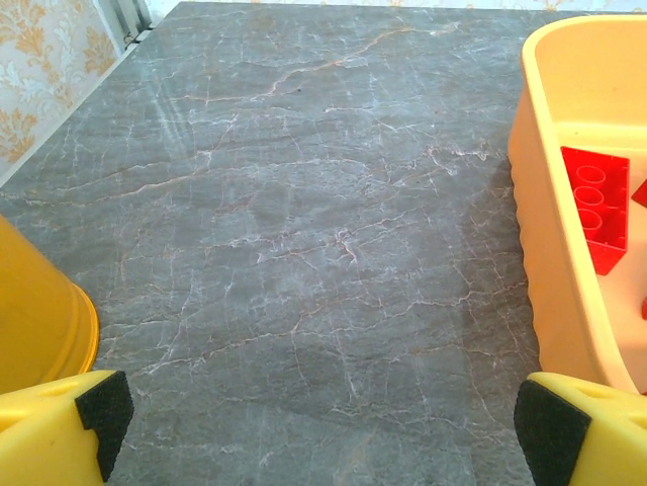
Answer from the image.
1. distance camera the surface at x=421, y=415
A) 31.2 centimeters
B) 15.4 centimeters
B
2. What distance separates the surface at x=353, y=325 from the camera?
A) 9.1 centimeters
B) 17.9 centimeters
B
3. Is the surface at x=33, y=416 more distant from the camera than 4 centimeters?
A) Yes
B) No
A
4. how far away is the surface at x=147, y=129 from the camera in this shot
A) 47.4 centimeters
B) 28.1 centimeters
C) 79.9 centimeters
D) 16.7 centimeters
B
